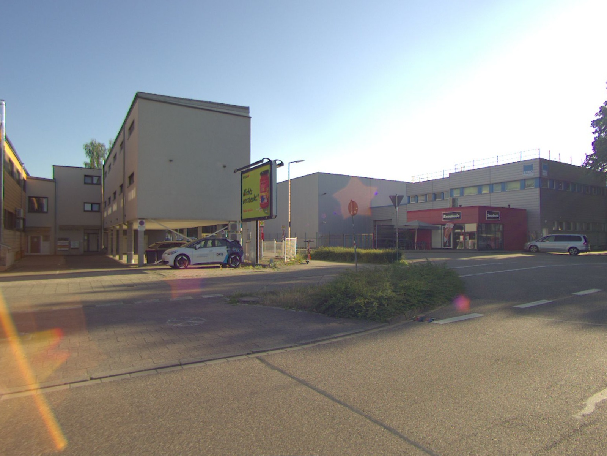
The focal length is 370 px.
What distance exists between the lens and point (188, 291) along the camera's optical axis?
943cm

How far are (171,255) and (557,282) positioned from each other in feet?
51.5

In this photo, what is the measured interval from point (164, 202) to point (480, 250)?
26294mm

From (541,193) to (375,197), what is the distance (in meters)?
26.6

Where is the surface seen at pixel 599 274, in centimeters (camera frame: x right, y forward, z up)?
(1047, 1364, -160)

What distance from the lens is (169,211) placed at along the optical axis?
22294mm

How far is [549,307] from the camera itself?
8.23 meters

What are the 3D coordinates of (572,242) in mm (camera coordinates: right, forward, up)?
(22799, 32576, -1158)

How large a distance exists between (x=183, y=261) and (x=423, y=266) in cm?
1193

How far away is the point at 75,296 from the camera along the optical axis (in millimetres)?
8471

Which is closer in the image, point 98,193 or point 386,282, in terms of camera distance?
point 386,282

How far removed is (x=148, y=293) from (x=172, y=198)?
1439 centimetres

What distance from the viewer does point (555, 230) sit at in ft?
128

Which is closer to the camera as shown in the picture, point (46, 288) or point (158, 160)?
point (46, 288)

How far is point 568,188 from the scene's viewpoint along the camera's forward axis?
4128cm

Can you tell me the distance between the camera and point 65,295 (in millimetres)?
8472

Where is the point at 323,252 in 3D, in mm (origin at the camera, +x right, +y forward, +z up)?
(1306, 25769, -1609)

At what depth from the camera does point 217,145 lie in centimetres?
2399

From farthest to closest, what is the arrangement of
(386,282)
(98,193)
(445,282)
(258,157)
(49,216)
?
(98,193), (49,216), (258,157), (445,282), (386,282)

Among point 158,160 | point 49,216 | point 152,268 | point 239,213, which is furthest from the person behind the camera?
point 49,216

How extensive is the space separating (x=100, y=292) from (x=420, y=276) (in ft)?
26.9

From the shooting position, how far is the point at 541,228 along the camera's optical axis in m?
38.0

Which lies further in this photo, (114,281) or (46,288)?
(114,281)
